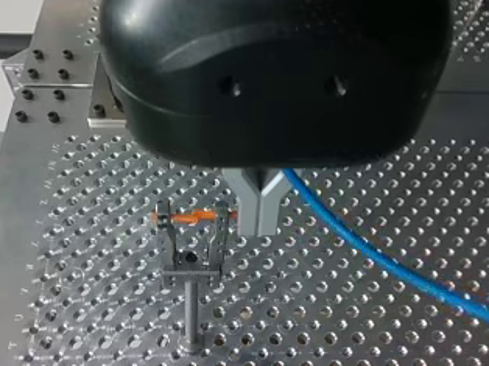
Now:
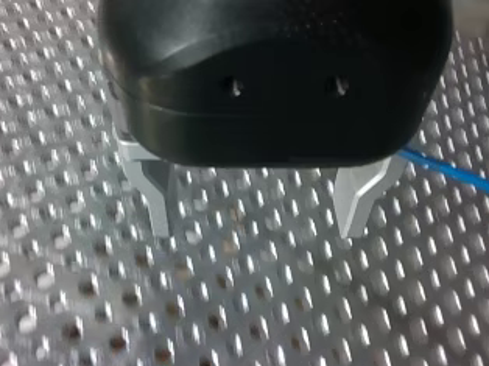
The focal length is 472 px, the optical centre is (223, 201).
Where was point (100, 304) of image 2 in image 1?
out of view
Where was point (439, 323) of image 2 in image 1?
out of view
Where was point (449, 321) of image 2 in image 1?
out of view
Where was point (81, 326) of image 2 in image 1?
out of view
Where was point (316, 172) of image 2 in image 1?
[329, 312]
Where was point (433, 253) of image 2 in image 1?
[434, 357]
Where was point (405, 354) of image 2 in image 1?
out of view
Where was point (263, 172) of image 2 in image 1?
[289, 326]
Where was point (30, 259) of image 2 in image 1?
out of view
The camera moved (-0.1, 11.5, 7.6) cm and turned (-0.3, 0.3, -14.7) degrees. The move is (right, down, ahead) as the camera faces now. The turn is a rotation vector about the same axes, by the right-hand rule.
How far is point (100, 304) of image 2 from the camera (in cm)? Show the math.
Match in image 1: out of view, so can't triangulate
Depth by eye: about 21.3 cm
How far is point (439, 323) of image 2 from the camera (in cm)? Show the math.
Match in image 1: out of view, so can't triangulate
Depth by eye: about 24.2 cm
